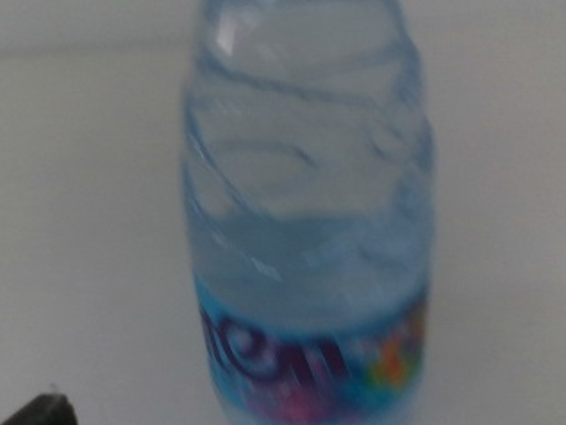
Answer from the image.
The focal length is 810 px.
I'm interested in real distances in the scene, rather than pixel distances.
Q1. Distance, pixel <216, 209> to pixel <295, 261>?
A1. 2.2 cm

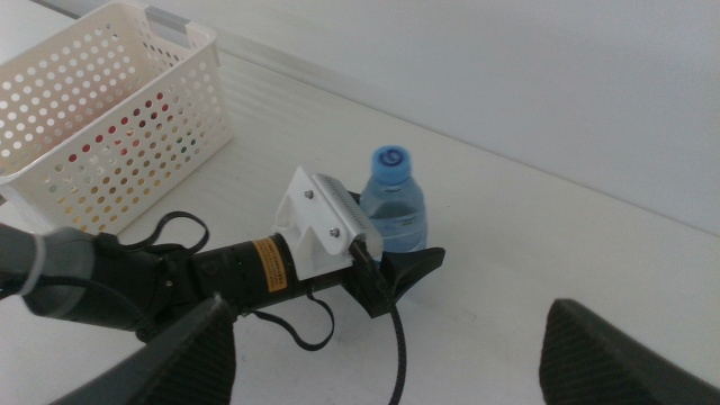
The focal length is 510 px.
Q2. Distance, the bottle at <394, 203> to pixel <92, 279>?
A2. 21.7 cm

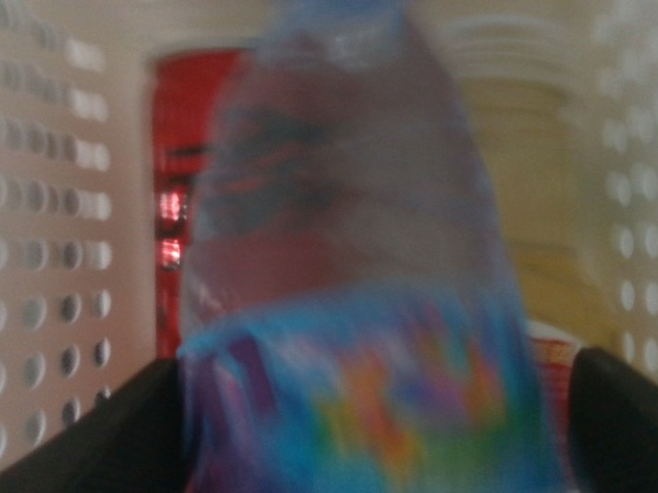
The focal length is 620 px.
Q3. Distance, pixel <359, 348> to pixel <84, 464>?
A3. 5.4 cm

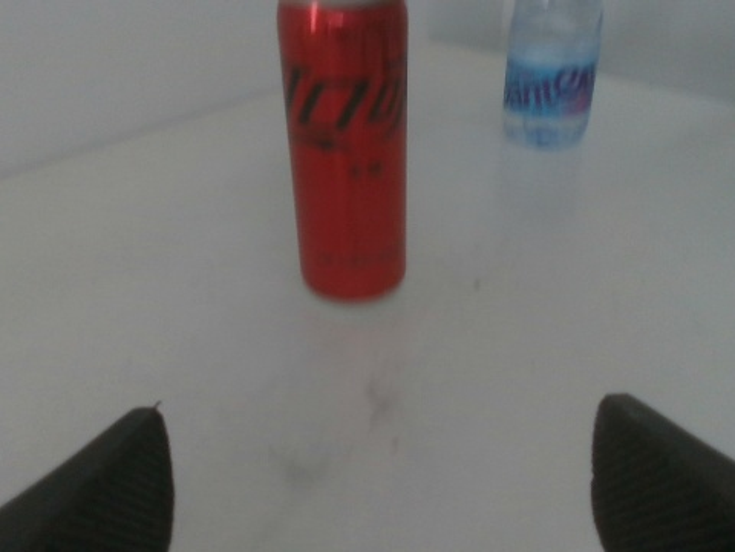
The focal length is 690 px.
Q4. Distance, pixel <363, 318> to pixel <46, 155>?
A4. 32.8 cm

